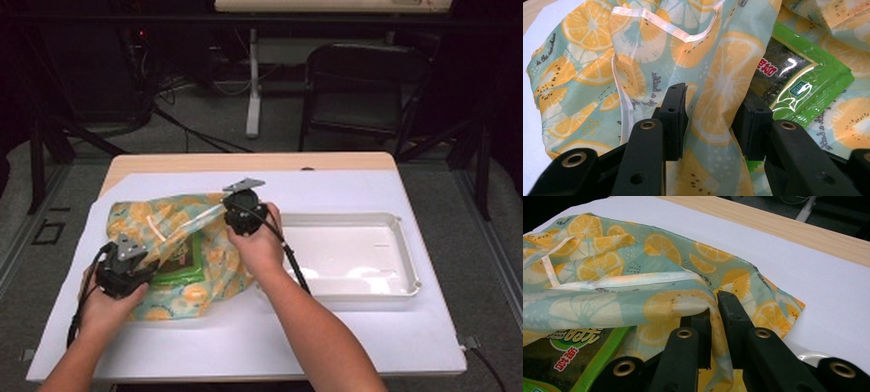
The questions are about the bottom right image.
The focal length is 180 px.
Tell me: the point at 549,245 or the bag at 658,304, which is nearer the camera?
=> The bag at 658,304
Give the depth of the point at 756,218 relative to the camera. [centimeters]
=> 33.0cm
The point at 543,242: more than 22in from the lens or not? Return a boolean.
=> False
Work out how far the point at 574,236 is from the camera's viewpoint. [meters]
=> 0.229m
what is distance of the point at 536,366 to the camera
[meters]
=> 0.157m
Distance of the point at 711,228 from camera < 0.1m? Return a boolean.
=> False
